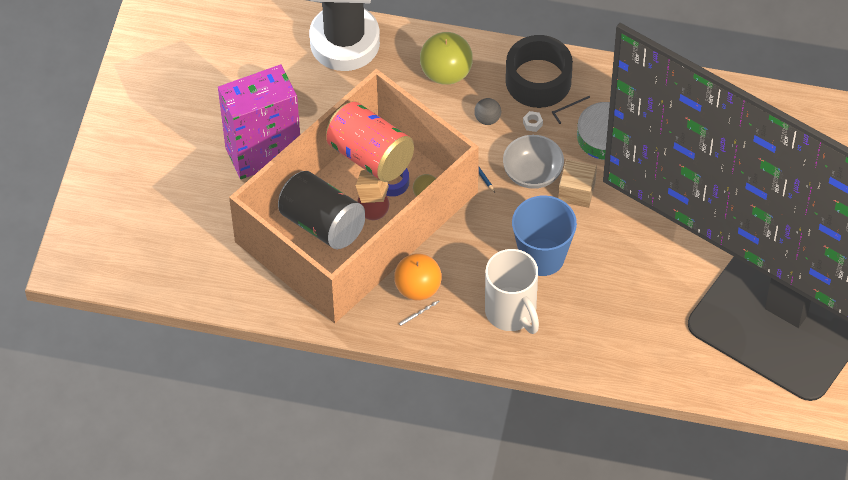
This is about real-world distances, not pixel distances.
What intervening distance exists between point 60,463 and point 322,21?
0.988m

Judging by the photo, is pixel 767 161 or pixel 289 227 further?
pixel 289 227

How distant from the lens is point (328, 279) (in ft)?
12.355

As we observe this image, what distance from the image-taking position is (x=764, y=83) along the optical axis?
407.2 cm

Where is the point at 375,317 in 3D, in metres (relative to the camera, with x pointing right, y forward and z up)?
(-0.069, 3.866, -0.110)

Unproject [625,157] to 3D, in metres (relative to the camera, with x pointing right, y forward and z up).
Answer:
(0.277, 3.761, 0.114)

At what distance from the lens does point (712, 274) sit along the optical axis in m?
3.898

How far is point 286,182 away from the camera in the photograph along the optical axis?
3.901 meters

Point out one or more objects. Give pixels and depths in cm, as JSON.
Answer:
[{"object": "nut", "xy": [532, 117], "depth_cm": 403.7}]

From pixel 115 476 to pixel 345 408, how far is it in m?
0.406

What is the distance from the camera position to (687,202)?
3749 millimetres

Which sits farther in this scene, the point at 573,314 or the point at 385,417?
the point at 385,417

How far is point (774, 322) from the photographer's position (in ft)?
12.613

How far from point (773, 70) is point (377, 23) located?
3.838ft

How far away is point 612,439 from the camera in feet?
15.178

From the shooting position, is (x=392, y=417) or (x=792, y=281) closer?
(x=792, y=281)

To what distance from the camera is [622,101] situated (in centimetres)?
365.8

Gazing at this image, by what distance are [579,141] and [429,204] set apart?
0.912 ft
